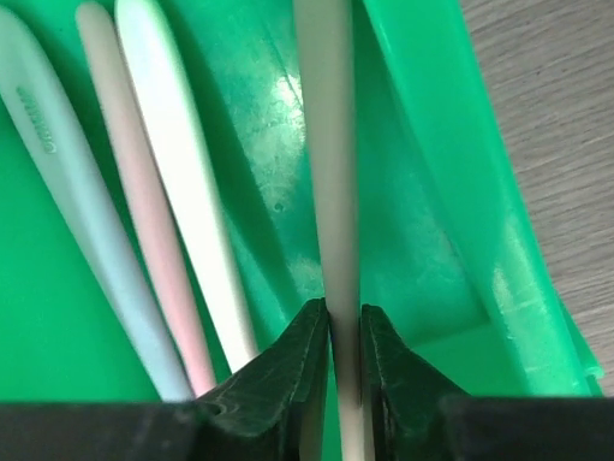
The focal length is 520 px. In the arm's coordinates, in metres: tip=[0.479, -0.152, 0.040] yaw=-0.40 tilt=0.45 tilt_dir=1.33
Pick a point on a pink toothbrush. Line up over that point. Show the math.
Pink toothbrush: pixel (138, 172)
Going straight down, the gripper lands at: (347, 276)
Error right in the picture ≈ -0.052 m
Error up in the picture ≈ 0.040 m
Picture right, in the arm's axes = (cos(yaw), sin(yaw)) = (cos(-0.40), sin(-0.40)) = (0.921, -0.389)
Picture up, in the arm's axes = (-sin(yaw), cos(yaw)) = (0.389, 0.921)
Move = error right × picture right + error up × picture up = -0.052 × (0.921, -0.389) + 0.040 × (0.389, 0.921) = (-0.032, 0.057) m
Target = tip + move = (0.479, -0.152) + (-0.032, 0.057) = (0.447, -0.095) m
Length of the move = √((-0.032)² + 0.057²) = 0.065 m
Lined up already (within 0.02 m)? 0.065 ≥ 0.02, so no
